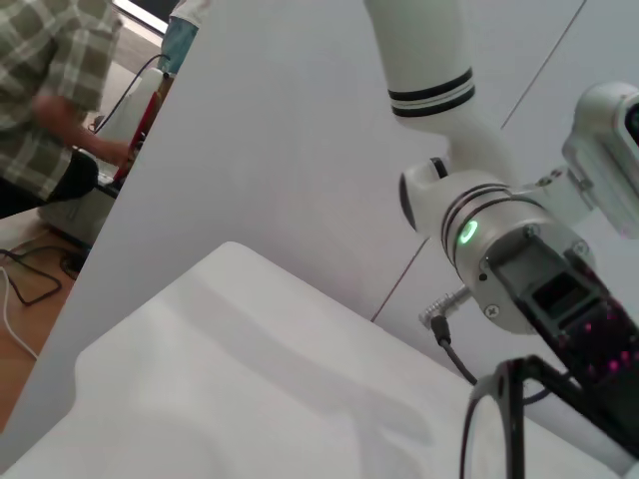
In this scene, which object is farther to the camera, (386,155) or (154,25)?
(154,25)

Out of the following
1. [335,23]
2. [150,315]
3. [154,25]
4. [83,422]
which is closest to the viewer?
[83,422]

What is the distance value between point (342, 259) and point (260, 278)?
13.0 cm

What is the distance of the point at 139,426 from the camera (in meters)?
0.37

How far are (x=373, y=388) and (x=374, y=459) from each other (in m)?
0.11

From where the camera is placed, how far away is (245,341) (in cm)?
53.7

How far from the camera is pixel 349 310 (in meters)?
0.74

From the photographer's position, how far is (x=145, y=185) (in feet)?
2.57

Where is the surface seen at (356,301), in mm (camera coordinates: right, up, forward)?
(39, -77, 773)

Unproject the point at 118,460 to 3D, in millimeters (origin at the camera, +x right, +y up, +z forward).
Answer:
(-116, -123, 342)

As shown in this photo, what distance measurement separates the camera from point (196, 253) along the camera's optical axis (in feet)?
2.61

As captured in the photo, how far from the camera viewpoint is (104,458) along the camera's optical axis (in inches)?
13.28

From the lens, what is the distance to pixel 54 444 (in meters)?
0.33

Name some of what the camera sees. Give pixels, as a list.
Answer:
- glasses (491, 424)

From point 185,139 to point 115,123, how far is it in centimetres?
143.2

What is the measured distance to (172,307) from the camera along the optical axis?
20.19 inches

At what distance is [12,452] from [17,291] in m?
0.90

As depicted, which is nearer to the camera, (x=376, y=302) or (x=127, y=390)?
(x=127, y=390)
